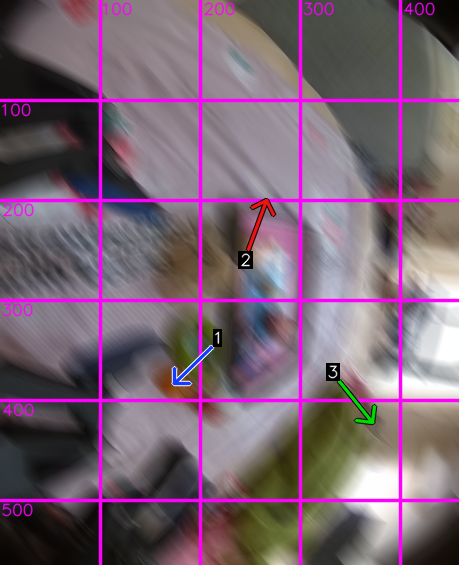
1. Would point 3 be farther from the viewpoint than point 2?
yes
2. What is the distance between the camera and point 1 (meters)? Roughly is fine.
0.23
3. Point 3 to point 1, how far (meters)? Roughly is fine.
3.53
